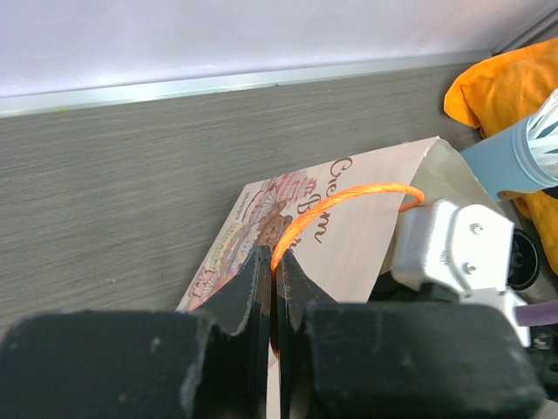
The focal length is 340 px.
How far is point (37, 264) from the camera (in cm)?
38.5
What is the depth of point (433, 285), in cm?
14.5
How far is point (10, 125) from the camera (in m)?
0.412
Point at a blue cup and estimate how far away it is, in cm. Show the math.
Position in the image: (502, 161)
Edges: (495, 135), (521, 193)
Size in pixels = sqrt((521 - 495)^2 + (193 - 135)^2) = 64 px
Physical size ≈ 9.4 cm
Depth = focal length * physical size / size in pixels = 340 * 9.4 / 64 = 49.9 cm
